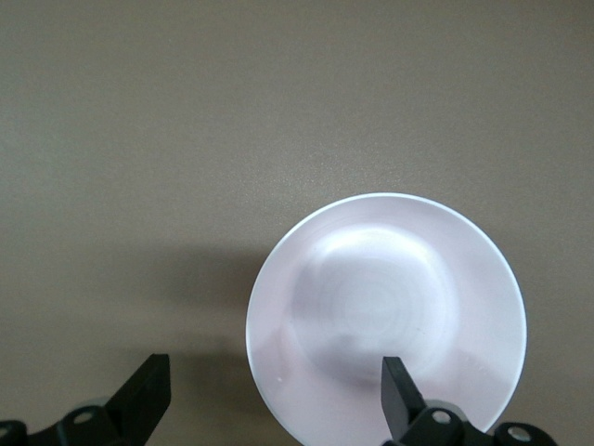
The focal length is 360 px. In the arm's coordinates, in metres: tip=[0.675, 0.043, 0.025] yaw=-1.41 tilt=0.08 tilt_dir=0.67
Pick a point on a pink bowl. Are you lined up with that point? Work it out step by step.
Pink bowl: pixel (386, 308)
Spot straight below the gripper: (281, 348)
Error right in the image ≈ 0.055 m
Error up in the image ≈ 0.017 m
Image right, in the arm's axes = (cos(yaw), sin(yaw)) = (cos(-1.41), sin(-1.41)) = (0.160, -0.987)
Image up, in the arm's axes = (-sin(yaw), cos(yaw)) = (0.987, 0.160)
Move = error right * image right + error up * image up = 0.055 * (0.160, -0.987) + 0.017 * (0.987, 0.160) = (0.026, -0.052) m
Goal = tip + move = (0.675, 0.043) + (0.026, -0.052) = (0.701, -0.009) m
Length of the move = sqrt(0.026^2 + (-0.052)^2) = 0.058 m
Lined up (within 0.02 m)? 0.058 >= 0.02, so no
